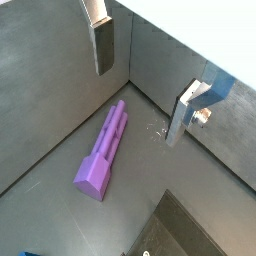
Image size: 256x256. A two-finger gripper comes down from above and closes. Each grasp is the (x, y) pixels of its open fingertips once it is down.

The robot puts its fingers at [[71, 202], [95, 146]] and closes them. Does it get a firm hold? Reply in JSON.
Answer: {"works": true}

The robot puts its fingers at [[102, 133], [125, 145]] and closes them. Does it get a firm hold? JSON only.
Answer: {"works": true}

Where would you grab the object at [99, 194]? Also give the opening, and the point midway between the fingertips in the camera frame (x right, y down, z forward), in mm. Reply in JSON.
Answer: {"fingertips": [[93, 146], [119, 154]], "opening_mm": 53, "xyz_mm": [-35, 30, 298]}

